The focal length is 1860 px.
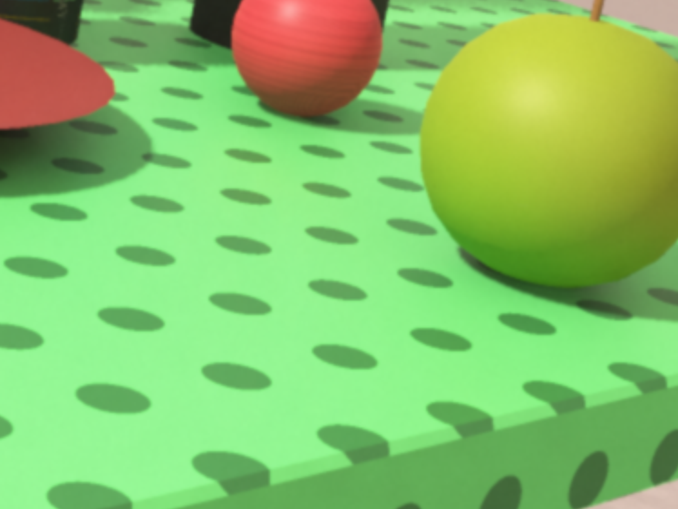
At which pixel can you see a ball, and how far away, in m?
(307, 40), 0.591 m

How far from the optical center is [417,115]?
0.661 m

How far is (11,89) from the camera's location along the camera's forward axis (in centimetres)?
53.5

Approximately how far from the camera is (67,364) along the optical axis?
1.194ft

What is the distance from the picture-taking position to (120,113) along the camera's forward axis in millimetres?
574

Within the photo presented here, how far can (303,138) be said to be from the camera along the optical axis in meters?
0.591

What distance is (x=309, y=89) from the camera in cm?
59.8

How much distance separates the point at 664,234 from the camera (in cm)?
46.3
